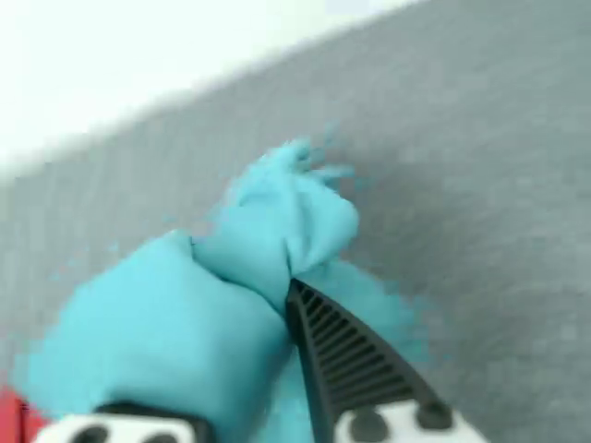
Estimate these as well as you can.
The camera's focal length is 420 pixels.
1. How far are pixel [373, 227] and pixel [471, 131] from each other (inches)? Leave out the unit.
4.6
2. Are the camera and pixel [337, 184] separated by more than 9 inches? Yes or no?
yes
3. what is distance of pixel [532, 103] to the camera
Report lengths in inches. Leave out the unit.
13.7
